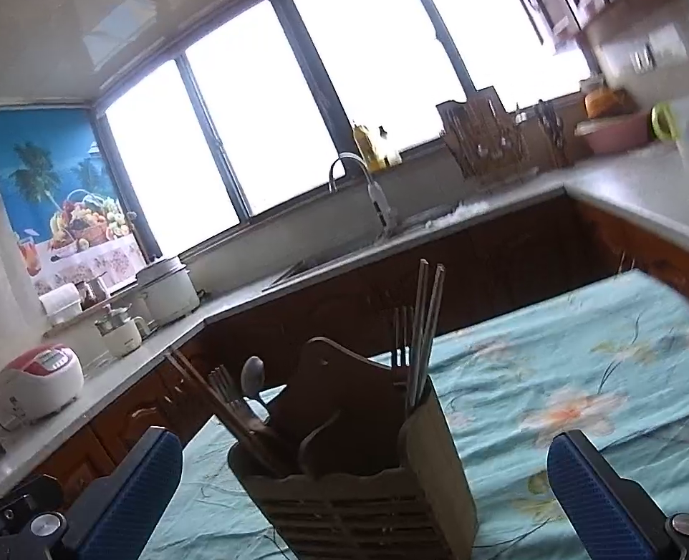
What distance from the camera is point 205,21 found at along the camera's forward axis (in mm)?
2045

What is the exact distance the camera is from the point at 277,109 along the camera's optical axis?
7.014ft

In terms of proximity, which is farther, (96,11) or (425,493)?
(96,11)

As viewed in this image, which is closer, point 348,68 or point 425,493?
point 425,493

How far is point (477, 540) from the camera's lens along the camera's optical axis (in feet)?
0.923

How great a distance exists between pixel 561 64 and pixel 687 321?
1823mm

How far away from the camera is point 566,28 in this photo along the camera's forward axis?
1.208m

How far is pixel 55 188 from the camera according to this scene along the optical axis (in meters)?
1.914

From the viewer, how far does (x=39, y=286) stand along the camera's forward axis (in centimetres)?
167.3

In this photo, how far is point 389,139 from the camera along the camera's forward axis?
2036mm

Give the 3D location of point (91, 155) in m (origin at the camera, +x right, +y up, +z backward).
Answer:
(-1.495, 0.751, -2.227)

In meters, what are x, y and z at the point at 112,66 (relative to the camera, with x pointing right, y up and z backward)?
(-1.356, 1.255, -2.103)

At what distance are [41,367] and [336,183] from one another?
4.757 feet

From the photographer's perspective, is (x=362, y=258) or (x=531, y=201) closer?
(x=531, y=201)

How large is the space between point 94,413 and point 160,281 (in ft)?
3.271

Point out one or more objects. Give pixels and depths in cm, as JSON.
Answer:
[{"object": "holder", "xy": [374, 500], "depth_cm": 25.5}]

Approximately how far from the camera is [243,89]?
7.050 feet

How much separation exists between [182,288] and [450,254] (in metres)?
1.309
